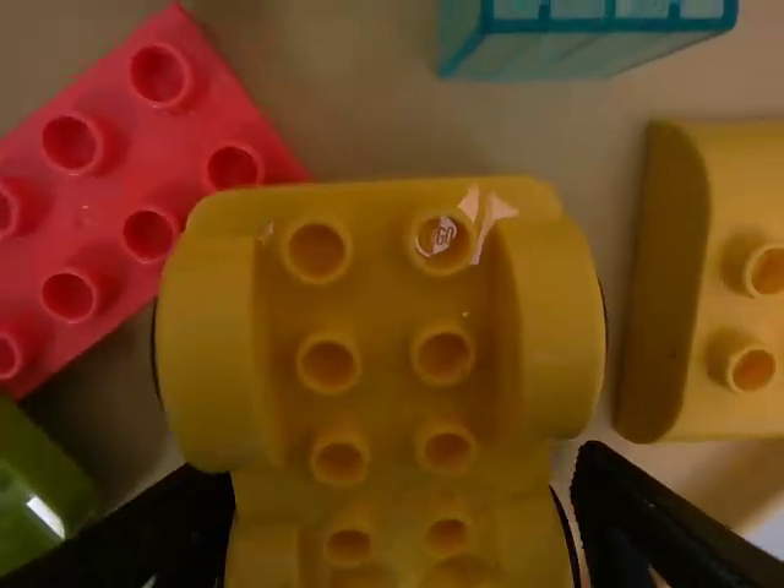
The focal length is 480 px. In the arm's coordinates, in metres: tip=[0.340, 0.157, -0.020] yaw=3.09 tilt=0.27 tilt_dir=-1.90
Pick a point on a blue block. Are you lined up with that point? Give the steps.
Blue block: at (588, 37)
Where the gripper would land: (404, 472)
Offset right in the picture: about 0.022 m
Offset up in the picture: about 0.073 m
Picture right, in the arm's axes = (cos(yaw), sin(yaw)) = (cos(3.09), sin(3.09)) = (-0.999, 0.052)
Picture up, in the arm's axes = (-sin(yaw), cos(yaw)) = (-0.052, -0.999)
Move = offset right * picture right + offset up * picture up = 0.022 * (-0.999, 0.052) + 0.073 * (-0.052, -0.999) = (-0.026, -0.072) m
Target = tip + move = (0.340, 0.157) + (-0.026, -0.072) = (0.314, 0.085) m
Length of the move = sqrt((-0.026)^2 + (-0.072)^2) = 0.077 m
Lined up (within 0.02 m)? 0.077 >= 0.02, so no
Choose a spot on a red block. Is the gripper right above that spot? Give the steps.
Red block: at (129, 189)
Where the gripper would land: (404, 472)
Offset right in the picture: about -0.043 m
Offset up in the picture: about 0.055 m
Picture right, in the arm's axes = (cos(yaw), sin(yaw)) = (cos(3.09), sin(3.09)) = (-0.999, 0.052)
Picture up, in the arm's axes = (-sin(yaw), cos(yaw)) = (-0.052, -0.999)
Move = offset right * picture right + offset up * picture up = -0.043 * (-0.999, 0.052) + 0.055 * (-0.052, -0.999) = (0.040, -0.057) m
Target = tip + move = (0.340, 0.157) + (0.040, -0.057) = (0.380, 0.100) m
Length of the move = sqrt(0.040^2 + (-0.057)^2) = 0.070 m
Lined up (within 0.02 m)? 0.070 >= 0.02, so no
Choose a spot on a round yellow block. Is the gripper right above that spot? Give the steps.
Round yellow block: at (723, 221)
Where the gripper would land: (404, 472)
Offset right in the picture: about 0.050 m
Offset up in the picture: about 0.050 m
Picture right, in the arm's axes = (cos(yaw), sin(yaw)) = (cos(3.09), sin(3.09)) = (-0.999, 0.052)
Picture up, in the arm's axes = (-sin(yaw), cos(yaw)) = (-0.052, -0.999)
Move = offset right * picture right + offset up * picture up = 0.050 * (-0.999, 0.052) + 0.050 * (-0.052, -0.999) = (-0.053, -0.047) m
Target = tip + move = (0.340, 0.157) + (-0.053, -0.047) = (0.287, 0.110) m
Length of the move = sqrt((-0.053)^2 + (-0.047)^2) = 0.071 m
Lined up (within 0.02 m)? 0.071 >= 0.02, so no
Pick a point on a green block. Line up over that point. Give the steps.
Green block: at (37, 491)
Where the gripper would land: (404, 472)
Offset right in the picture: about -0.060 m
Offset up in the picture: about 0.009 m (as if seen from straight overhead; perspective puts the point's pixel below the landing spot)
Picture right, in the arm's axes = (cos(yaw), sin(yaw)) = (cos(3.09), sin(3.09)) = (-0.999, 0.052)
Picture up, in the arm's axes = (-sin(yaw), cos(yaw)) = (-0.052, -0.999)
Move = offset right * picture right + offset up * picture up = -0.060 * (-0.999, 0.052) + 0.009 * (-0.052, -0.999) = (0.059, -0.012) m
Target = tip + move = (0.340, 0.157) + (0.059, -0.012) = (0.399, 0.145) m
Length of the move = sqrt(0.059^2 + (-0.012)^2) = 0.060 m
Lined up before the move (within 0.02 m)? 0.060 >= 0.02, so no
